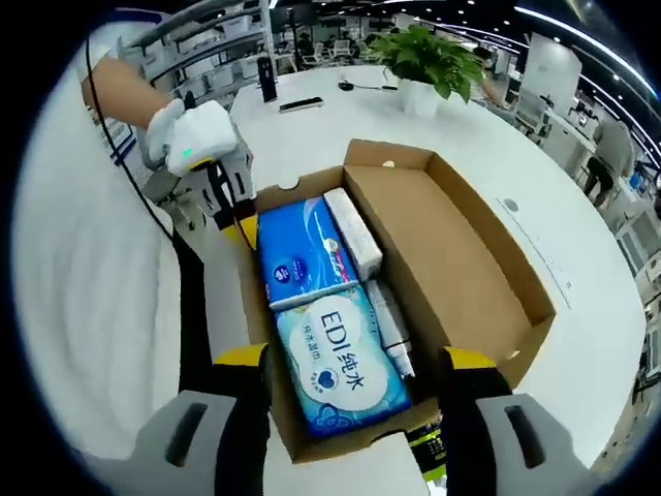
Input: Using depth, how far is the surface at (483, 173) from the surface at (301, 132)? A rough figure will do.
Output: 47 cm
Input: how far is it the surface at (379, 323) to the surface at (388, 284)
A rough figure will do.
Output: 4 cm
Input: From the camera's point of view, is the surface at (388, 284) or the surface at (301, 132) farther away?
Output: the surface at (301, 132)
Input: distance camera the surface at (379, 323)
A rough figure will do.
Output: 22 cm
